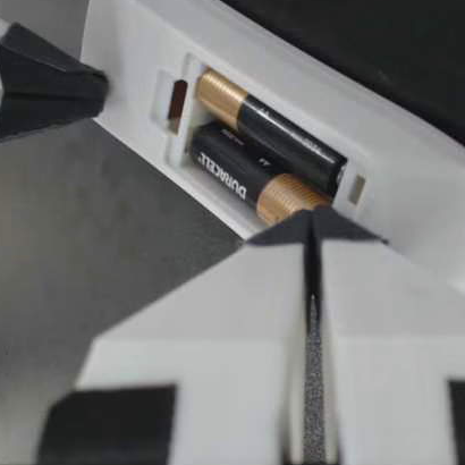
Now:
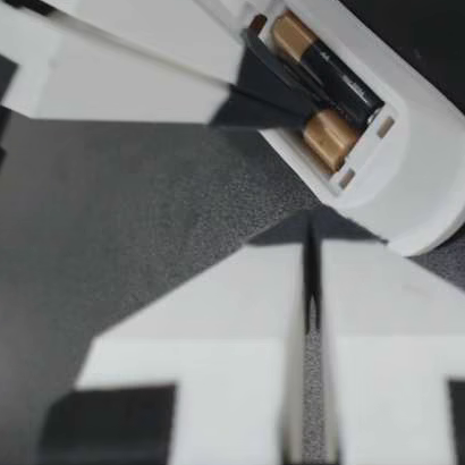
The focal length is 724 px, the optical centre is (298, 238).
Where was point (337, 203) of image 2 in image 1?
hidden
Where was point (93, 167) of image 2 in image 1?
[76, 280]
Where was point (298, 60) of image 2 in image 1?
[235, 124]
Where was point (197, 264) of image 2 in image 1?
hidden
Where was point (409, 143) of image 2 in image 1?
[392, 203]
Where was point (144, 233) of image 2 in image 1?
hidden
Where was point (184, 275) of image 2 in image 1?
hidden
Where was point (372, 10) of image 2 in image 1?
[312, 34]
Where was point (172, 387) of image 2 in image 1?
on the gripper
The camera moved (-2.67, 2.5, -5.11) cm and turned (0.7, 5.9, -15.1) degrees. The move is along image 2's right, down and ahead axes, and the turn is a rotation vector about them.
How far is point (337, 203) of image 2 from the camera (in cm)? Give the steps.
Same point in image 1: hidden, so can't triangulate
Estimated depth: about 22.3 cm
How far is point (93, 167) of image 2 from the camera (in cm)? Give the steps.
Same point in image 1: (76, 280)
Lens distortion: small
With the camera's turn undone = (76, 280) rotated by (-0.7, -5.9, 15.1) degrees = (-12, 219)
Parallax in x = -12 - 93 = -105 px
Pixels from centre = -12 - 298 = -310 px
Depth = (focal length * move right - pixels from centre * move ahead) / parallax = (724 * (-2.67) - (-310) * (-5.11)) / (-105) = (-1933.08 - 1584.1) / (-105) = -3517.18 / (-105) = 33.5 cm
